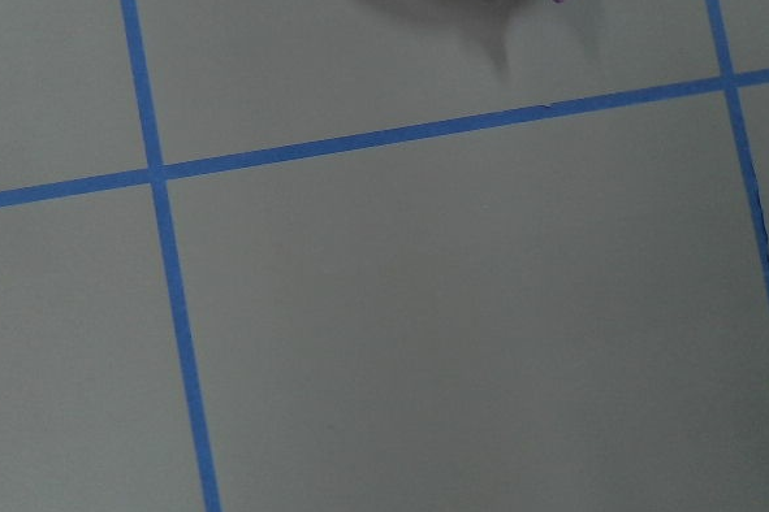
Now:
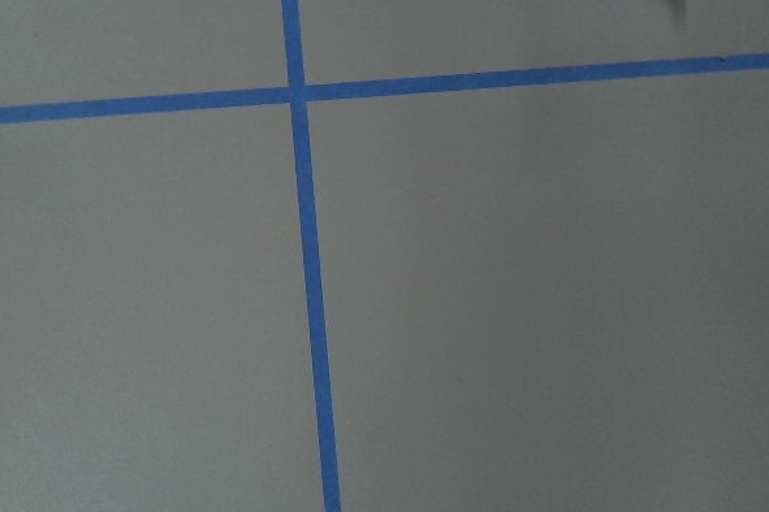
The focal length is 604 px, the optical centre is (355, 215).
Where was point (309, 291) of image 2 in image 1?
[182, 357]
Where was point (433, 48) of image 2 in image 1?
[280, 121]
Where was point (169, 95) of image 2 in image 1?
[36, 186]
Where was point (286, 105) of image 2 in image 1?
[147, 185]
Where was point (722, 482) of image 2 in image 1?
[592, 500]
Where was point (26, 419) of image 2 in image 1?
out of view
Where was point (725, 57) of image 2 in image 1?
[549, 105]
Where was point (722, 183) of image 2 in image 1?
[559, 219]
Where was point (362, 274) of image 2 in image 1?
[231, 336]
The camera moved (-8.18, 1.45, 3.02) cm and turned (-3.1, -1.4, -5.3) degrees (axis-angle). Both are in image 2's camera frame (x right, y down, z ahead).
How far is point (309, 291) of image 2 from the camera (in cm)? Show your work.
Same point in image 1: (182, 357)
Lens distortion: small
With the camera's turn undone = (182, 357) rotated by (3.1, 1.4, 5.3) degrees = (189, 307)
Shift in x = 189 - 309 = -120 px
Pixels from centre = 189 - 355 = -166 px
Depth = (focal length · move right - pixels from centre · move ahead) / shift = (604 · (-8.18) - (-166) · 3.02) / (-120) = (-4940.72 - (-501.32)) / (-120) = -4439.4 / (-120) = 37.0 cm
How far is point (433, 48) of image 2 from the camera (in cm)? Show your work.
Same point in image 1: (280, 121)
Lens distortion: small
With the camera's turn undone = (280, 121) rotated by (3.1, 1.4, 5.3) degrees = (305, 82)
Shift in x = 305 - 433 = -128 px
Pixels from centre = 305 - 355 = -50 px
Depth = (focal length · move right - pixels from centre · move ahead) / shift = (604 · (-8.18) - (-50) · 3.02) / (-128) = (-4940.72 - (-151)) / (-128) = -4789.72 / (-128) = 37.4 cm
